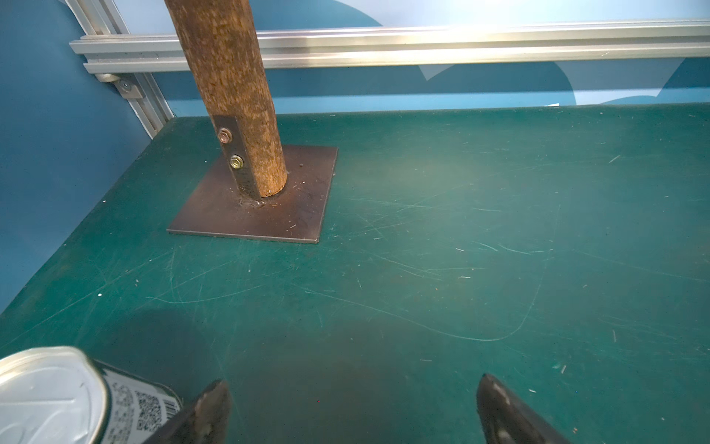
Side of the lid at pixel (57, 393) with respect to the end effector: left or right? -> Easy: left.
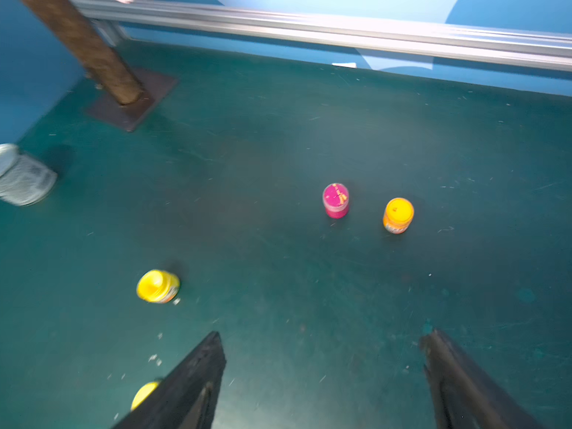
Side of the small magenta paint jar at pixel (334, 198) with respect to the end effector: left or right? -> Easy: right.
